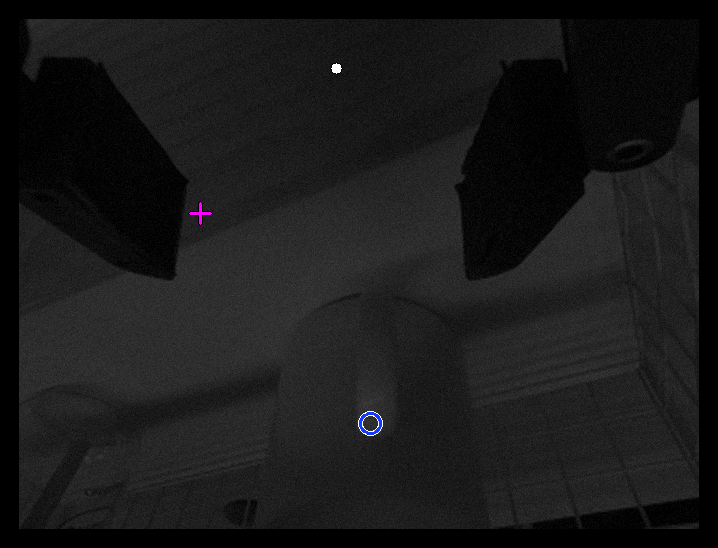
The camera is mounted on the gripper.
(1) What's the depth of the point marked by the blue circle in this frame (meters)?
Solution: 0.129 m
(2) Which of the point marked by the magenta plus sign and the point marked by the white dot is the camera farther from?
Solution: the point marked by the magenta plus sign
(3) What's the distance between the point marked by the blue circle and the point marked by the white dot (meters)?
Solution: 0.120 m
